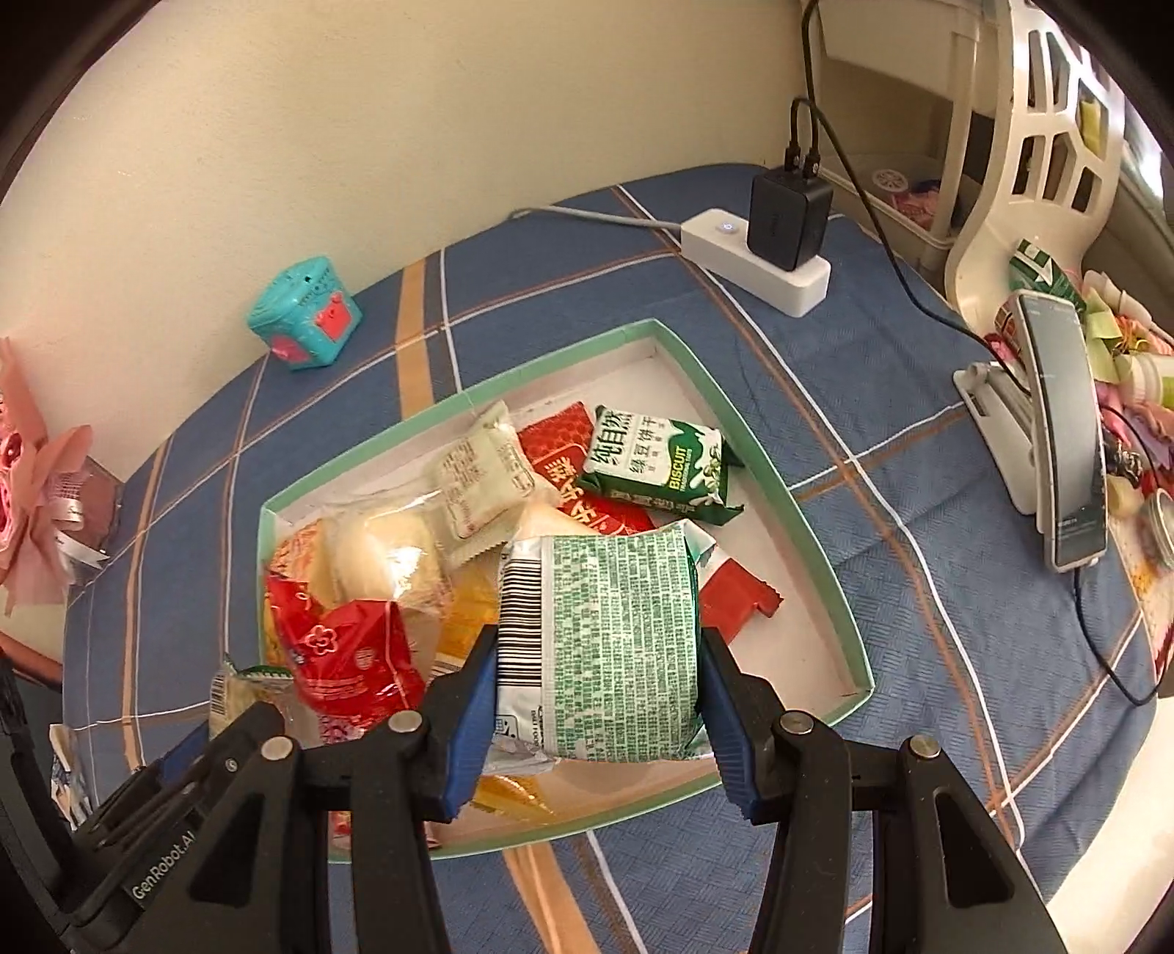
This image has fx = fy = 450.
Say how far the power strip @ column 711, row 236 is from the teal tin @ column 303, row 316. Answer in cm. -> 33.6 centimeters
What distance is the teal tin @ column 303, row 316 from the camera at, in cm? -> 29.6 centimeters
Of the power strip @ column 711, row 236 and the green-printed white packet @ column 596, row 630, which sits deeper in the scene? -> the power strip
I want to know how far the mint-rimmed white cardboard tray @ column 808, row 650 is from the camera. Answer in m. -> 0.183 meters
